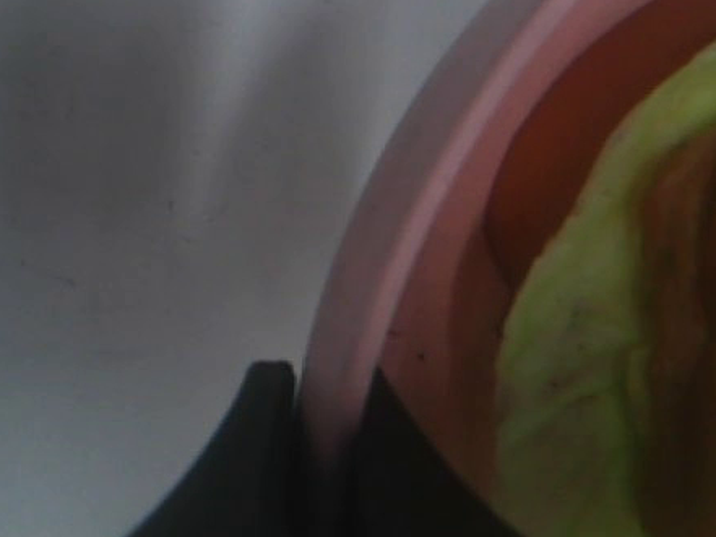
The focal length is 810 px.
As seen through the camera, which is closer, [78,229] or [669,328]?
[669,328]

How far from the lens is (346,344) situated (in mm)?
94

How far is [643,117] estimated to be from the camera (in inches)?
4.50

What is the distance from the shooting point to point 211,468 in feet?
0.285

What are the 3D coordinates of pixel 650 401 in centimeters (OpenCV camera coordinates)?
(4.2, 1.9, 12.2)

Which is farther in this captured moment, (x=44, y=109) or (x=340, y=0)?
(x=340, y=0)

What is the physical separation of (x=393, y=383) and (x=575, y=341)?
0.027 m

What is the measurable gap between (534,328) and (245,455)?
0.163 feet

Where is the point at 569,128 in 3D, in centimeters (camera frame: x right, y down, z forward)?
(3.0, -2.0, 11.7)

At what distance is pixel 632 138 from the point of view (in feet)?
0.375

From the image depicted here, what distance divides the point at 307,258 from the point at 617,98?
0.425 feet

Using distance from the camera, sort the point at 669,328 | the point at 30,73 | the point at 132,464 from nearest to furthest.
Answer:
the point at 669,328, the point at 30,73, the point at 132,464

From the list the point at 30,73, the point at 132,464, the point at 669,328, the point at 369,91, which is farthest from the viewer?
the point at 369,91

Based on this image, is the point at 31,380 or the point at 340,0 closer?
the point at 31,380

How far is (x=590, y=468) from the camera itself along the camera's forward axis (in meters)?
0.125

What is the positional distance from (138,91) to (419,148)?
120 millimetres

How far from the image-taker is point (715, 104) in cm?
11.5

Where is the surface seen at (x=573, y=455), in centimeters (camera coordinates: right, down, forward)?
(3.2, 2.7, 12.5)

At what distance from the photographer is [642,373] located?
121mm

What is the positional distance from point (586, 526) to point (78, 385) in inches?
4.87

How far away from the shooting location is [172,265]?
0.680 feet

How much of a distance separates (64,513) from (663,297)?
152mm

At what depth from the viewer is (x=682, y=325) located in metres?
0.118
